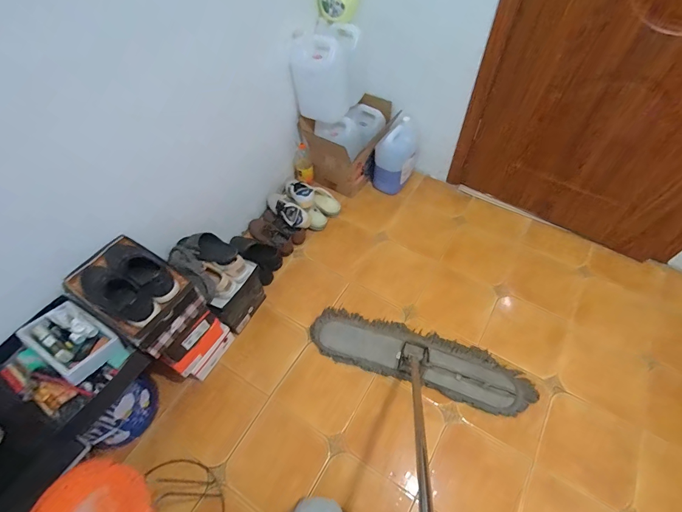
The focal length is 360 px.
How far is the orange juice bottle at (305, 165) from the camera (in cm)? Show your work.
Opposite edges: (301, 142), (305, 183)
Physical size: about 21.6 cm
Size in the image = sqrt((305 - 301)^2 + (183 - 142)^2) = 41 px
Distance = focal length * physical size / size in the image = 360 * 21.6 / 41 = 189.7 cm
